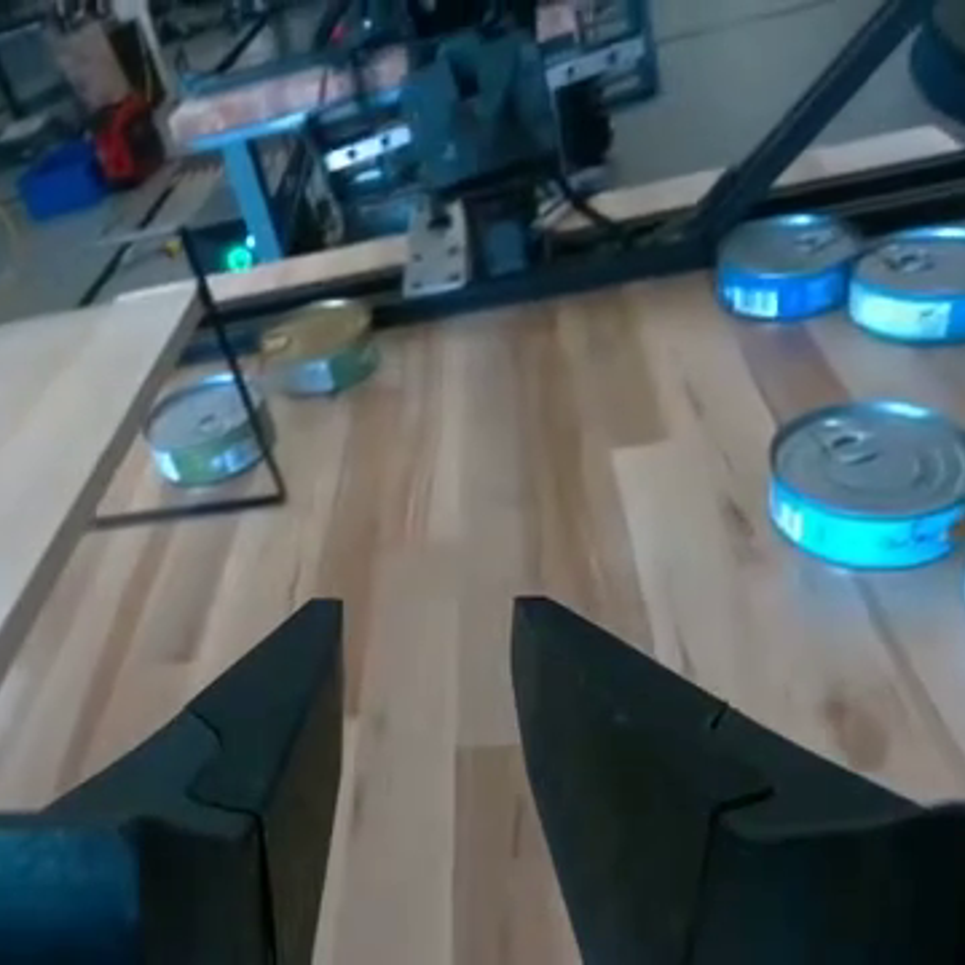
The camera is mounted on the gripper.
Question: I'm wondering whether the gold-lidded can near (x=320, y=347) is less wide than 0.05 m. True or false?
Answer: false

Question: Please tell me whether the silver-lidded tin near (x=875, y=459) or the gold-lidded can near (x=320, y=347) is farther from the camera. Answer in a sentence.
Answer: As for the silver-lidded tin near (x=875, y=459) and the gold-lidded can near (x=320, y=347), the farther away is the gold-lidded can.

